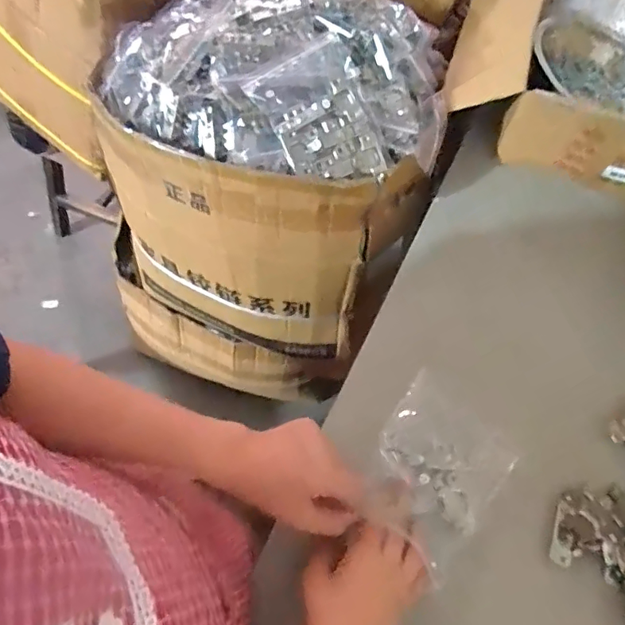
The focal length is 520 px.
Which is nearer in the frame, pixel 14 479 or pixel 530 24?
pixel 14 479

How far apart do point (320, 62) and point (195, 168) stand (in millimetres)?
204

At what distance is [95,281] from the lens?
4.879 ft

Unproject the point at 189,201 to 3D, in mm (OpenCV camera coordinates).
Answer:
(-167, -151, 705)

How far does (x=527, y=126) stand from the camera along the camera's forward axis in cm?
68.5

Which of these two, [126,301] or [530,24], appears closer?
[530,24]

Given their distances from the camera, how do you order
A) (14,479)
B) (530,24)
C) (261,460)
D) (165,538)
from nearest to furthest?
1. (14,479)
2. (165,538)
3. (261,460)
4. (530,24)

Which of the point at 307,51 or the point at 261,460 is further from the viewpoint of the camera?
the point at 307,51

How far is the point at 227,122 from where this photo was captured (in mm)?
654

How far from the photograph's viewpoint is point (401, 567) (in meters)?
0.44

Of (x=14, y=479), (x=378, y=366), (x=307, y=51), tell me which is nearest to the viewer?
(x=14, y=479)

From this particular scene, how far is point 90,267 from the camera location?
5.011ft

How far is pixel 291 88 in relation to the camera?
2.134ft

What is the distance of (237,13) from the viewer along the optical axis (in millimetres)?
685

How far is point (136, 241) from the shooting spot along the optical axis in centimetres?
92.1

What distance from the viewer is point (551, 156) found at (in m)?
0.70

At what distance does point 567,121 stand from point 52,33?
0.82 m

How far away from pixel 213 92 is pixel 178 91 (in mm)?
44

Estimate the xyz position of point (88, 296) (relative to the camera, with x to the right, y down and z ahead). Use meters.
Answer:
(-0.643, -0.047, 1.487)

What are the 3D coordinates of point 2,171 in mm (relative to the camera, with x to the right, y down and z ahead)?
(-1043, -475, 1741)

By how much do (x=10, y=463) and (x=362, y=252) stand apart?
579 mm

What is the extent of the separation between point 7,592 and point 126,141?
1.900 ft

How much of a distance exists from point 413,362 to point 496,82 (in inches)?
16.14
